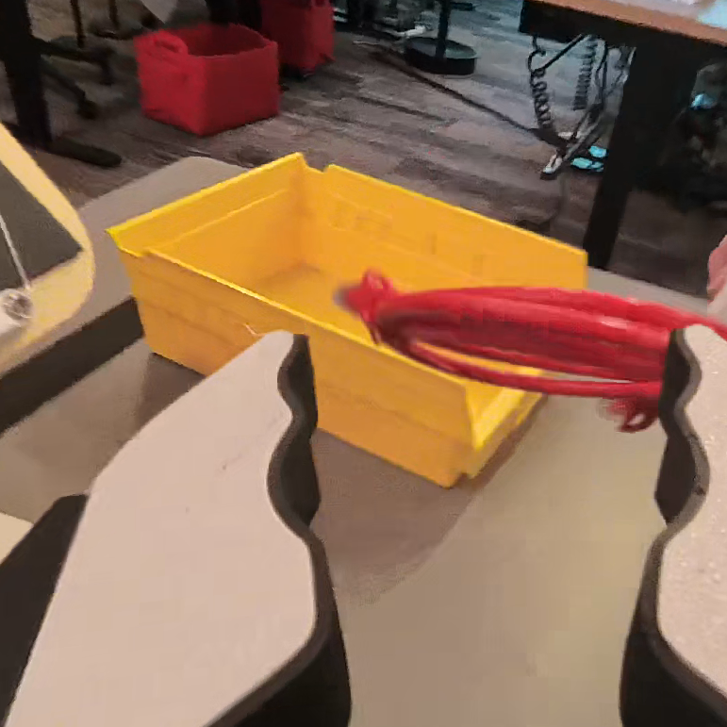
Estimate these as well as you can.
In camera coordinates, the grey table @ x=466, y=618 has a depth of 16.9 inches.
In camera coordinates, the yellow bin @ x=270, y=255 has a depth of 27.9 inches.
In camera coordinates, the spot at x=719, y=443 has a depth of 3.6 inches.
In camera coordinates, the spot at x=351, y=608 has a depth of 17.1 inches.
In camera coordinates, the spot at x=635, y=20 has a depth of 62.5 inches.
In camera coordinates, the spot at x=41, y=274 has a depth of 15.0 inches.
